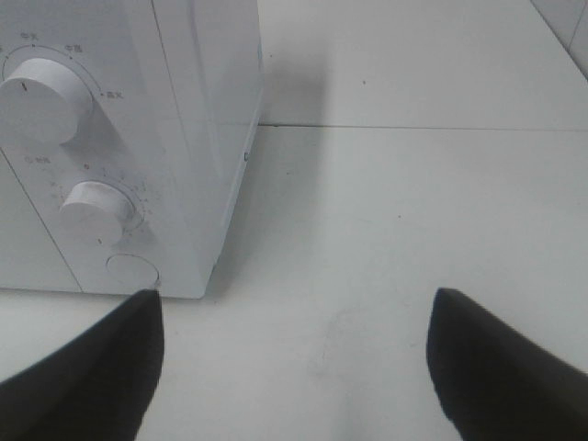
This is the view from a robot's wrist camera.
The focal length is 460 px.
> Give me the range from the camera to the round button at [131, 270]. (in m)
0.319 m.
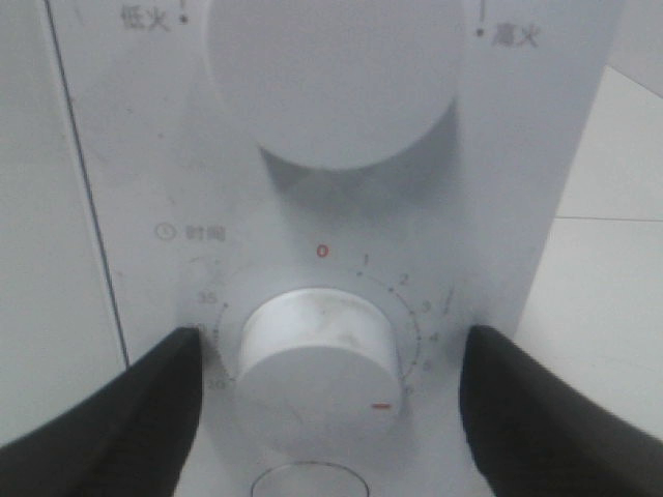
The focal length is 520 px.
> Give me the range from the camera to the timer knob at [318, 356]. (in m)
0.105 m.
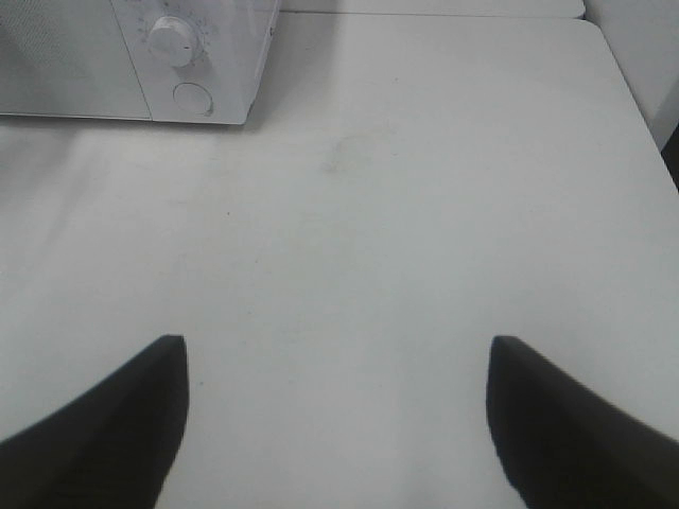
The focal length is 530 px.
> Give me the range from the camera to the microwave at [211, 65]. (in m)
0.464 m.
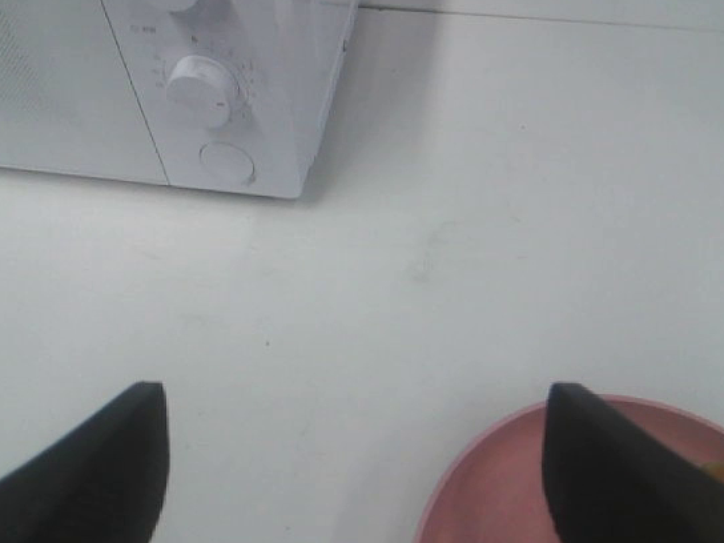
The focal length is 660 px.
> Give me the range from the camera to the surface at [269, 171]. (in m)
0.421 m.
